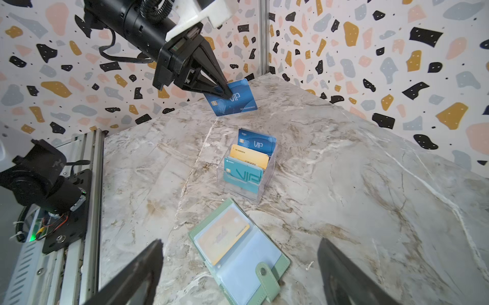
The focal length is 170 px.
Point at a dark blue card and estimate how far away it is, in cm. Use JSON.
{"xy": [238, 102], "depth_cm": 28.6}
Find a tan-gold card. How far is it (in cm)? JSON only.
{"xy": [225, 233], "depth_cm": 30.9}
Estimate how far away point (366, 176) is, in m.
0.371
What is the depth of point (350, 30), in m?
0.467
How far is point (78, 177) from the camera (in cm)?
44.6
